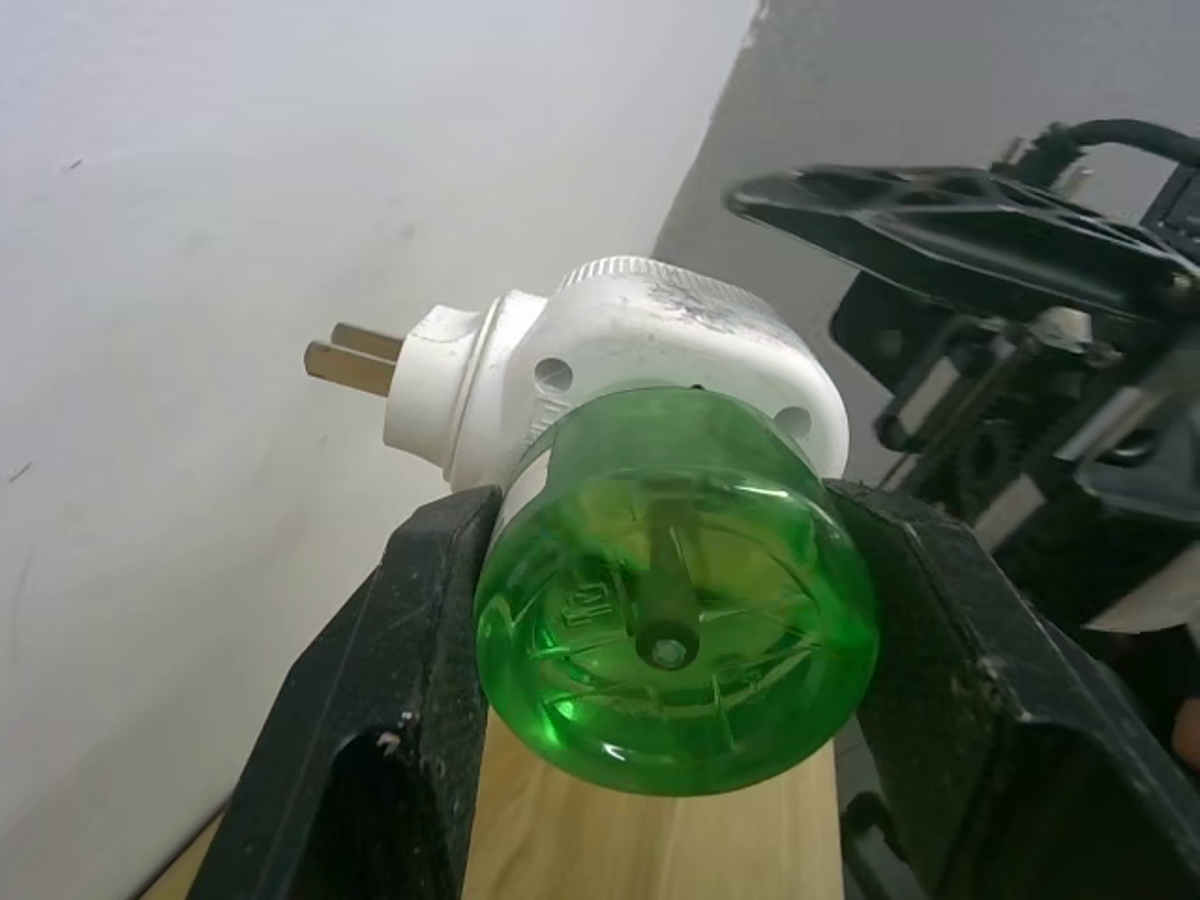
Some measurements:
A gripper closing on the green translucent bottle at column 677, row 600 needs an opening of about 0.04 m.
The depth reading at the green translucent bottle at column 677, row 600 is 0.08 m.
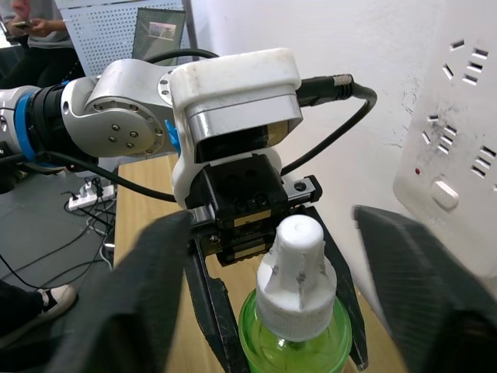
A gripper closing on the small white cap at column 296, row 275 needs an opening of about 0.03 m.
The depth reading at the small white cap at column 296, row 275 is 0.09 m.
